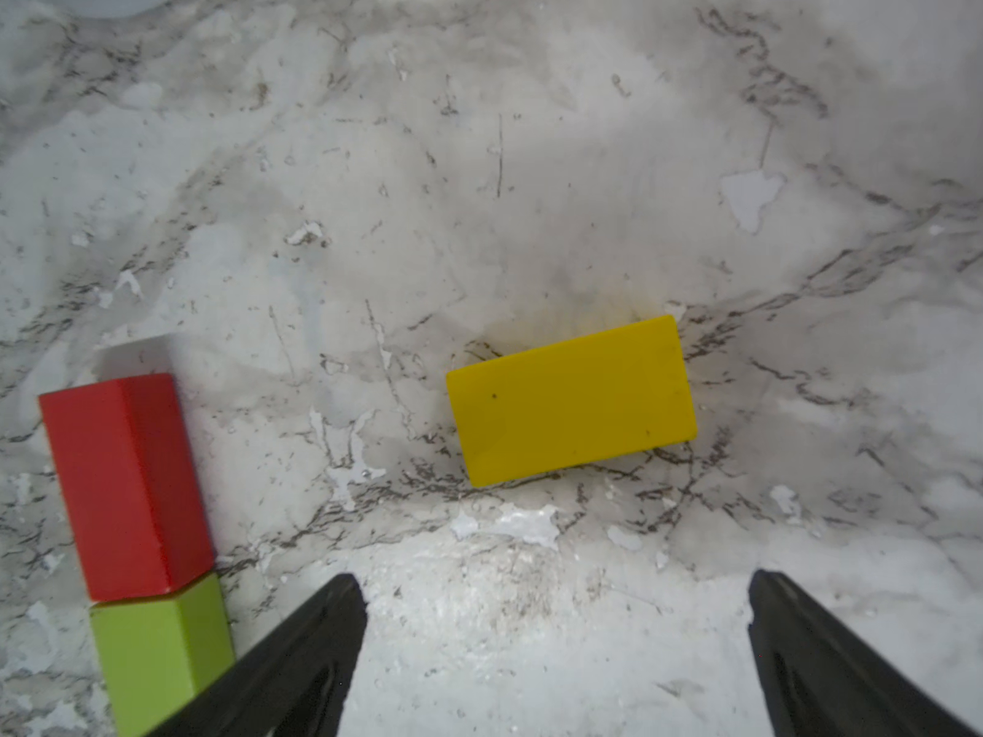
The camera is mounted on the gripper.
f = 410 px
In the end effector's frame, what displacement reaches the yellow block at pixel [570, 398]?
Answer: right 5 millimetres, then up 33 millimetres, then forward 29 millimetres
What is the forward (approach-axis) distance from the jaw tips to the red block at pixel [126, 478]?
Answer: 29 millimetres
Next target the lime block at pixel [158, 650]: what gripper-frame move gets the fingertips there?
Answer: left 118 millimetres, then down 39 millimetres, then forward 12 millimetres
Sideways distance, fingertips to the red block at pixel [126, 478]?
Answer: left 122 millimetres
